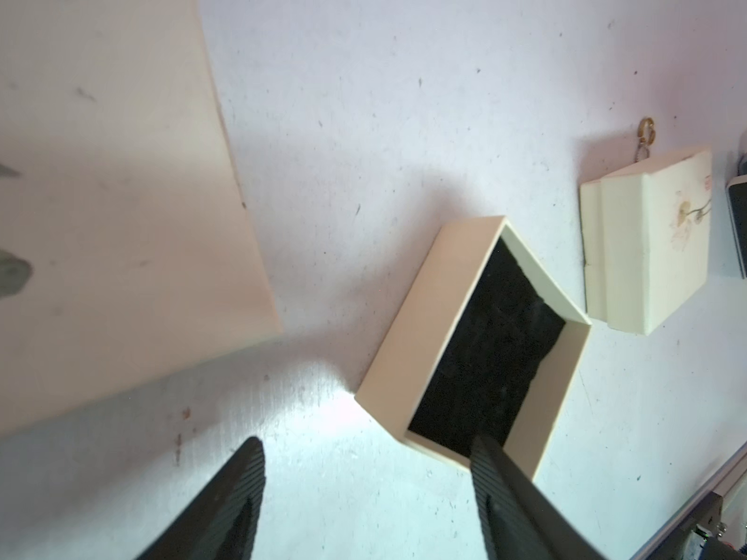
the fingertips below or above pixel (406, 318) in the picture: below
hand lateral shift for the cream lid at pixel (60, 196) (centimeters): 6.5 to the left
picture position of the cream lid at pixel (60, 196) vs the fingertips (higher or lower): higher
